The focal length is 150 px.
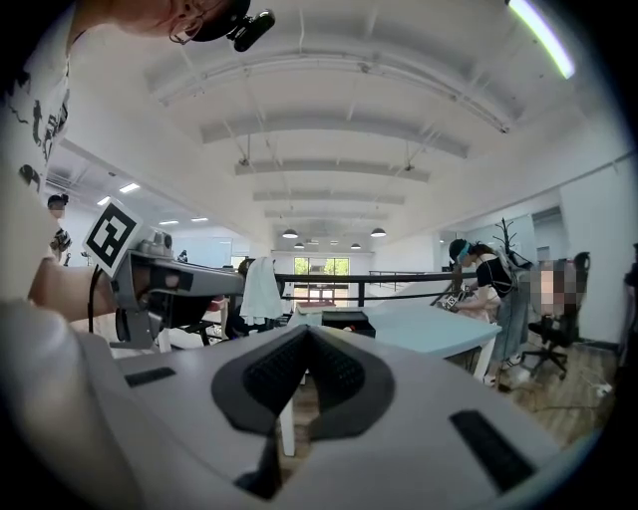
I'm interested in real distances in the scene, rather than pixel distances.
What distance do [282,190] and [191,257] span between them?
4336 millimetres

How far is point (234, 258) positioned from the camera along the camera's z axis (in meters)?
5.463

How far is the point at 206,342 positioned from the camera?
3.061ft

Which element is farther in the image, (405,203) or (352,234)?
(352,234)

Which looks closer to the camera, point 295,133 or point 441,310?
point 441,310

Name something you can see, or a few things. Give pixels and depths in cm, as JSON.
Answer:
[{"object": "box", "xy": [343, 322], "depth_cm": 73.1}]

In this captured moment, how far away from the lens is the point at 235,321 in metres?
1.072

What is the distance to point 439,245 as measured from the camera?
14.092 ft

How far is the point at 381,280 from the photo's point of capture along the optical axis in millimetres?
1487

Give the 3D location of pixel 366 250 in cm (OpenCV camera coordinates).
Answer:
(232.4, -15.2, 657.1)

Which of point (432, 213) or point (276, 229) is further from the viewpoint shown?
point (276, 229)

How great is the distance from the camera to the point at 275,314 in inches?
42.74

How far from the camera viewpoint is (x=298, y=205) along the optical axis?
551.6 centimetres

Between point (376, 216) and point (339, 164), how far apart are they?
11.002ft

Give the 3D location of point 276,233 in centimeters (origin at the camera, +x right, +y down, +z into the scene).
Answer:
(-166.0, -89.0, 645.3)

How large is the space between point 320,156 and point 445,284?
455.2 cm

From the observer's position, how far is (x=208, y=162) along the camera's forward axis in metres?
2.711

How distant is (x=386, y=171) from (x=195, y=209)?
4737 mm
